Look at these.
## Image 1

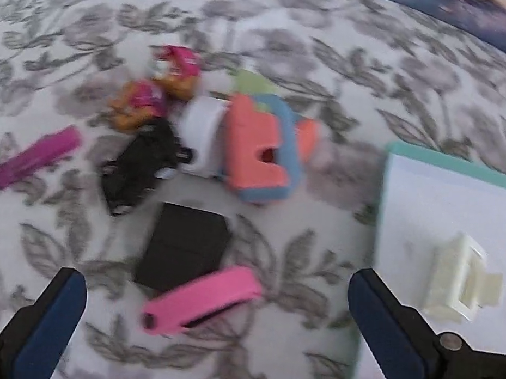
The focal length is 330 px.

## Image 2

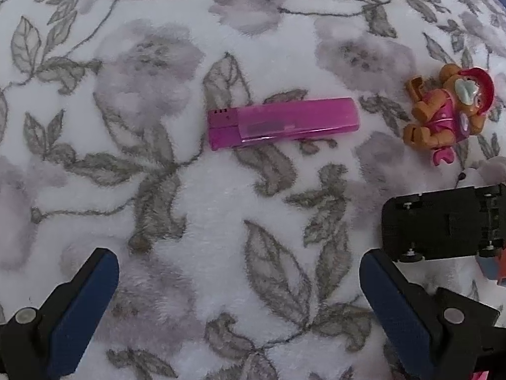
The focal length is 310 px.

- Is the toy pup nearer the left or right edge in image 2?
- right
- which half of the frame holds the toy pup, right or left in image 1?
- left
